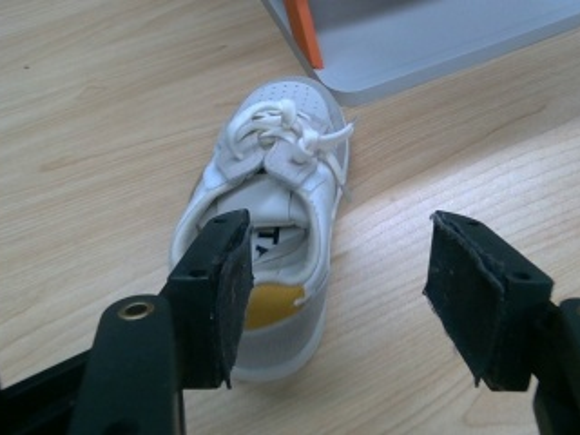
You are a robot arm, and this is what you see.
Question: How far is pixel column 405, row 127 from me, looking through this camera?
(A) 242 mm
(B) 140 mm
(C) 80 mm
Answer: (A)

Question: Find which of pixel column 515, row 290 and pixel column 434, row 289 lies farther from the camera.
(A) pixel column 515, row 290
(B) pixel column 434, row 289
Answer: (B)

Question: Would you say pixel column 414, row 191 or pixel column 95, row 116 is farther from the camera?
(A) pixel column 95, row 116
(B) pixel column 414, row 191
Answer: (A)

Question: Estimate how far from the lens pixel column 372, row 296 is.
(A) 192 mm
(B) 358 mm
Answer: (A)

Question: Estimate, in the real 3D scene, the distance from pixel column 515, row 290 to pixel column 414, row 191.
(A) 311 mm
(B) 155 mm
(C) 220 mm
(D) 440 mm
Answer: (B)

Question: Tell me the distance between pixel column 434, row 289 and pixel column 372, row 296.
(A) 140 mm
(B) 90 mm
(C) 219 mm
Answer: (B)

